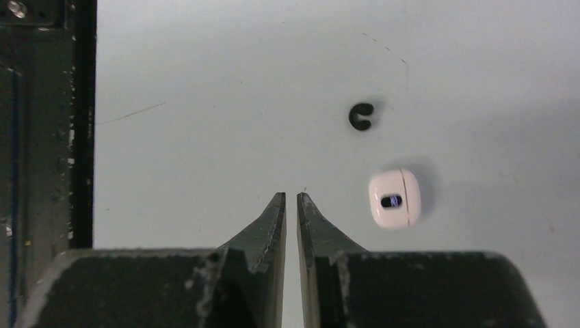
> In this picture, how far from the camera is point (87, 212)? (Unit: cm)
30.3 centimeters.
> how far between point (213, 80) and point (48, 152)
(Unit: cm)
18.5 centimeters.
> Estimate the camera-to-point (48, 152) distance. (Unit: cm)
29.7 centimeters.
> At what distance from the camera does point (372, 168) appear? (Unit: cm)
28.6 centimeters.
